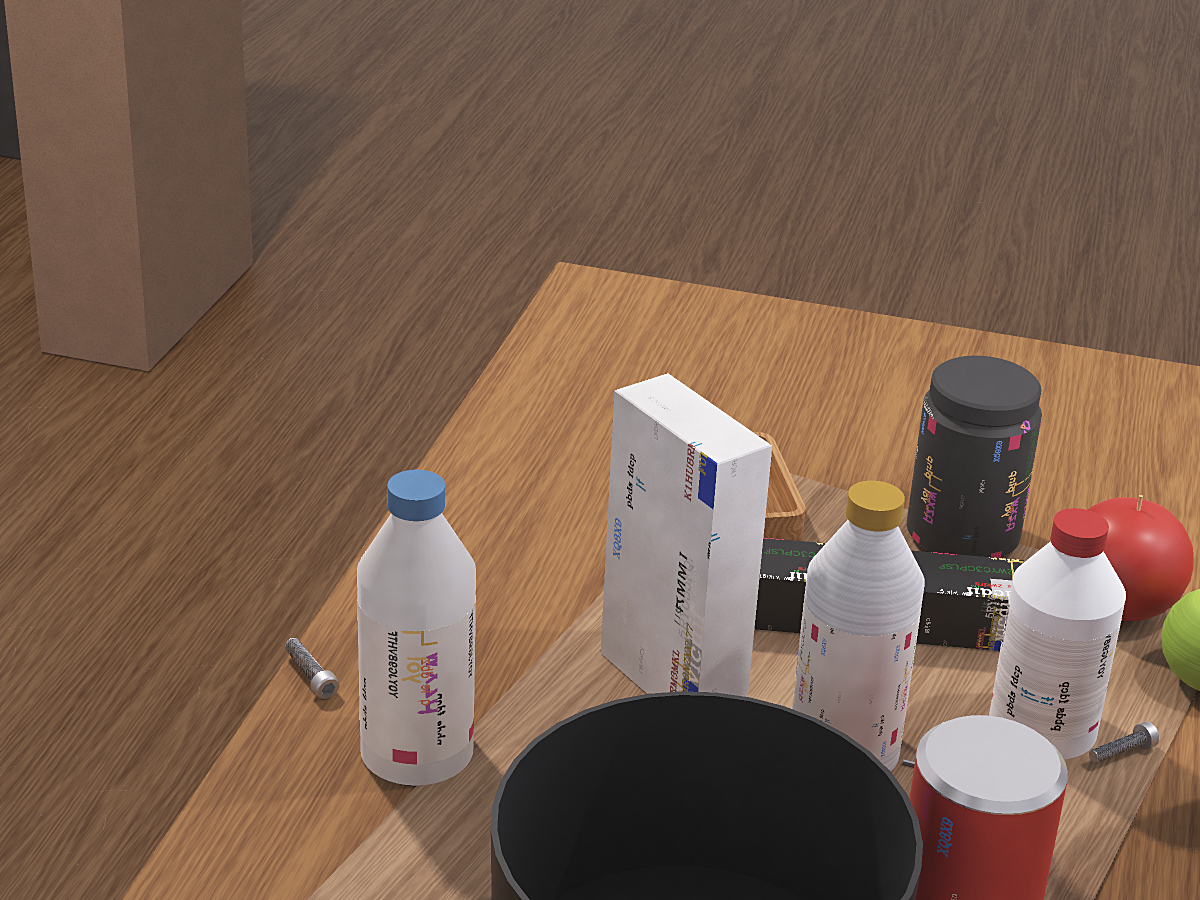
Figure out whether the jar @ column 974, row 457 or the bottle @ column 416, row 639 is nearer the camera.
Answer:
the bottle
What's the camera's distance to the box @ column 682, row 541?
Answer:
about 1.19 metres
How far apart, point to point, are the bottle @ column 416, row 639 and the jar @ column 974, row 457?
Answer:
about 0.41 metres
